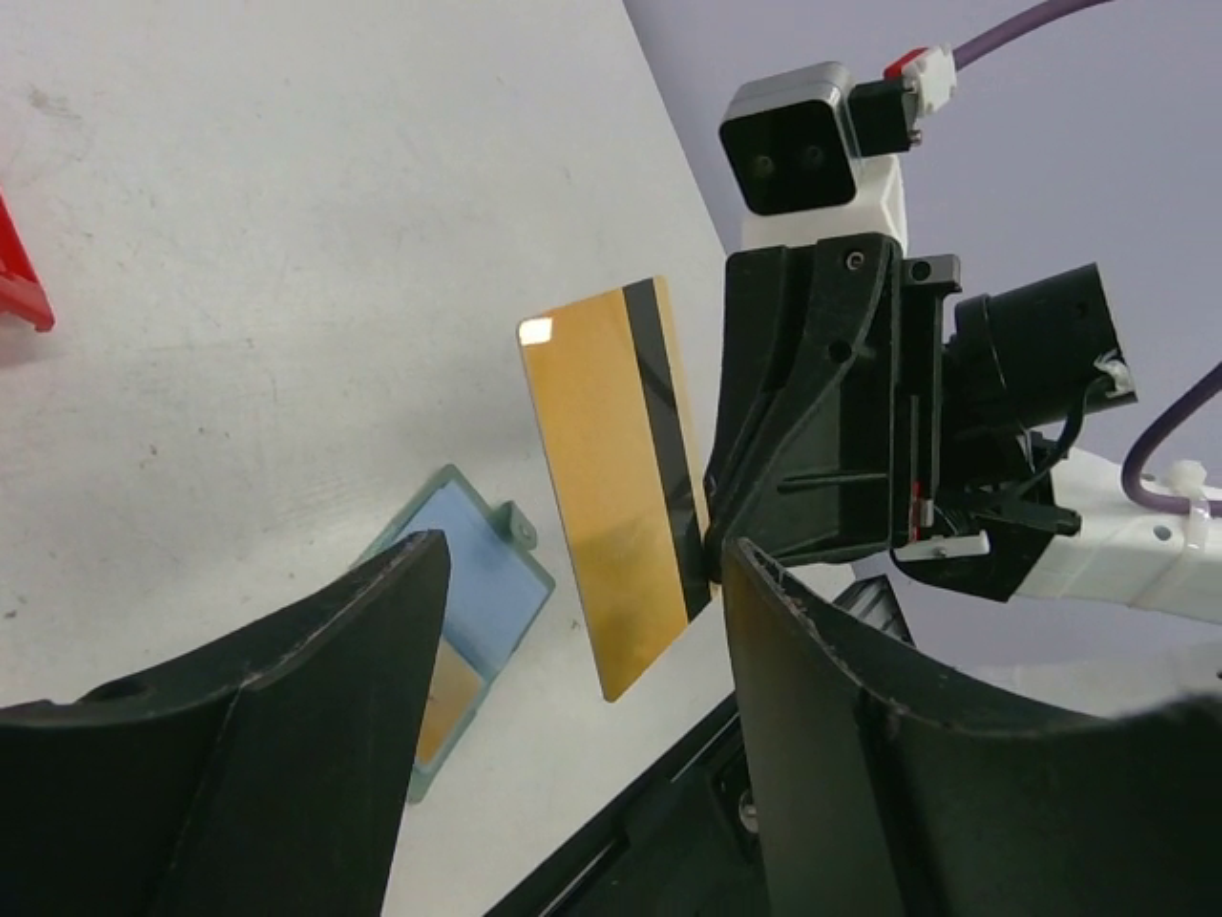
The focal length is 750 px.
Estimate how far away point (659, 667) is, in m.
0.53
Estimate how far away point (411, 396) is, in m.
0.45
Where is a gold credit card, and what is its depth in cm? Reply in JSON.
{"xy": [604, 371], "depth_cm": 15.3}
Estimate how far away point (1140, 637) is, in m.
0.70
